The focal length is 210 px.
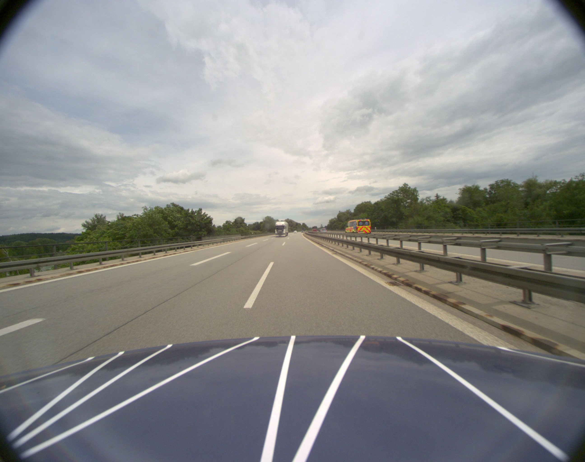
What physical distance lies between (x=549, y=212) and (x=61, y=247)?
4803 centimetres

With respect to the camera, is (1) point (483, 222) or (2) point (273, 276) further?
(1) point (483, 222)

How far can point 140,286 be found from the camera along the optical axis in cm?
663

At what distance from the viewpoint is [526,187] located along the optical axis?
2819 inches

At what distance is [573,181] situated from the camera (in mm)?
40823

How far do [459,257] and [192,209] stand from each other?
48.9m

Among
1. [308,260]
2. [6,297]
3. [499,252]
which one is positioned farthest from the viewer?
[308,260]

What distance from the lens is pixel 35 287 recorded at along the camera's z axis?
6.71 metres

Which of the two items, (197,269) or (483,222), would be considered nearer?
(197,269)

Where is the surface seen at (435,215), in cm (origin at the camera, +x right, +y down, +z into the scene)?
(3276, -406, 4750)

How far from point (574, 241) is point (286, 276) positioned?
18.2 meters

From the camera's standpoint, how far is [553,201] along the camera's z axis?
4497cm

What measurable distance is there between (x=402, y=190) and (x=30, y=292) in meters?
80.9

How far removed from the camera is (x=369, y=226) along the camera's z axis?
2320cm

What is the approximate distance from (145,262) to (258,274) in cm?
845

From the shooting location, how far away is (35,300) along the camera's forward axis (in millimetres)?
5432

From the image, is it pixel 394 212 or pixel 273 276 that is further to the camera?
pixel 394 212

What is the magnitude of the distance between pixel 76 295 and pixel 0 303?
4.66ft

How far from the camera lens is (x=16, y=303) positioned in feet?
17.0

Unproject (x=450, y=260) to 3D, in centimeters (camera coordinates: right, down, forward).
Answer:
(523, 92, 685)

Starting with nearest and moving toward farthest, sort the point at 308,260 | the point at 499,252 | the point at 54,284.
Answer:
the point at 499,252 → the point at 54,284 → the point at 308,260

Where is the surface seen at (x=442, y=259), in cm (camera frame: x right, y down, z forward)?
(500, 90, 693)

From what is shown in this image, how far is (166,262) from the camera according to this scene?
39.1 ft
